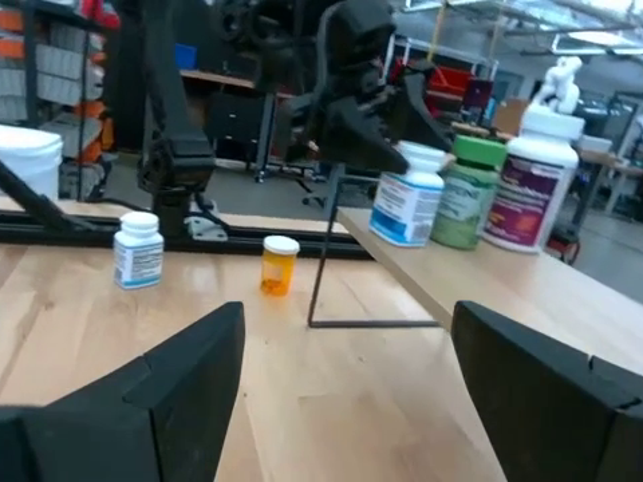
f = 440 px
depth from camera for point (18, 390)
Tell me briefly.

From where the picture was taken, point (18, 390) is about 326 millimeters away.

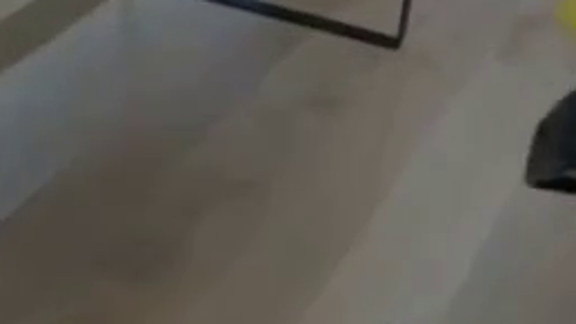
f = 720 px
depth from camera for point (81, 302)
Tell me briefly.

From where the picture was taken, point (81, 302) is about 277 millimeters away.

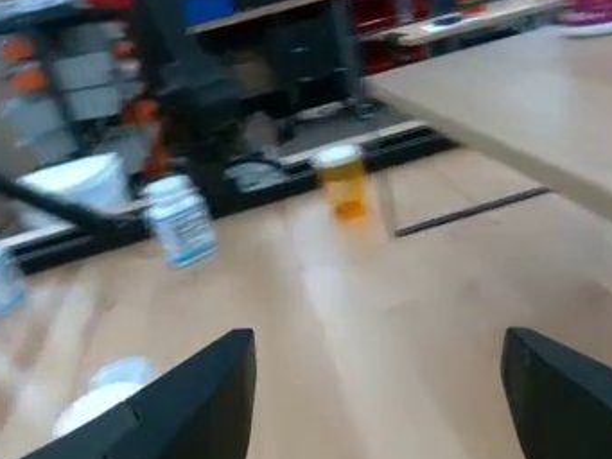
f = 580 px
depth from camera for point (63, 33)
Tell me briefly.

From where the picture was taken, point (63, 33) is about 2622 millimeters away.

